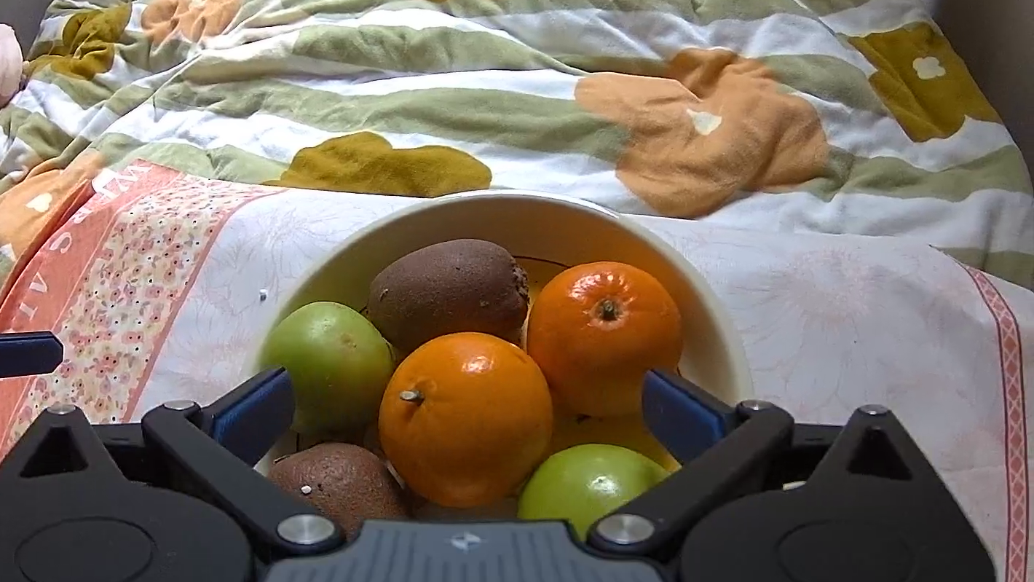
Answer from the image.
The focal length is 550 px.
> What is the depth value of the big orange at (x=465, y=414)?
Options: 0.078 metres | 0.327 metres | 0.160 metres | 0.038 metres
0.160 metres
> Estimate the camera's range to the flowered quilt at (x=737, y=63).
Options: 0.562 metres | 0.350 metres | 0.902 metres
0.562 metres
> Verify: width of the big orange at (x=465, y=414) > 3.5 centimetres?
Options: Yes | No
Yes
